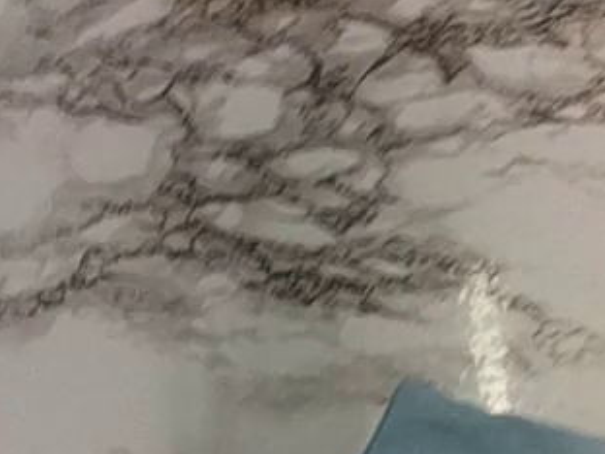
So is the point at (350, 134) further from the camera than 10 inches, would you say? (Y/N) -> N
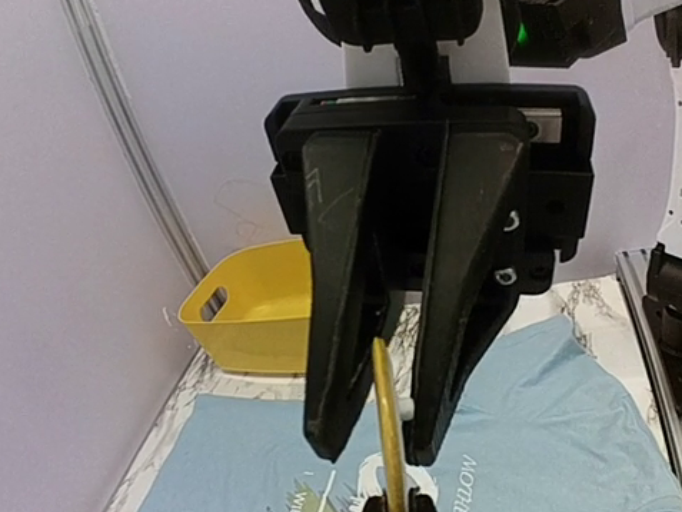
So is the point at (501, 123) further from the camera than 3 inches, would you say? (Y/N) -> Y
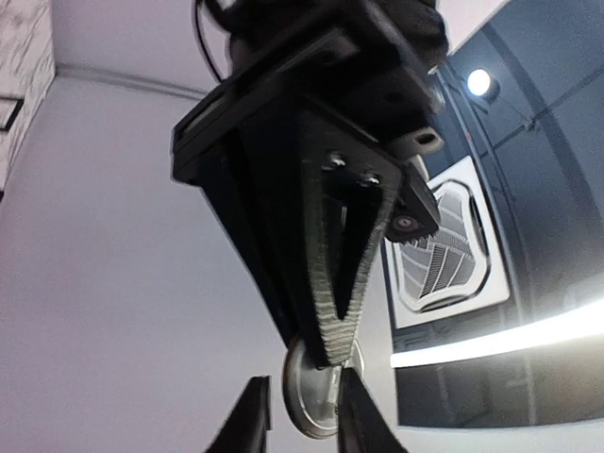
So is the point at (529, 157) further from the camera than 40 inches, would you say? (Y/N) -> Y
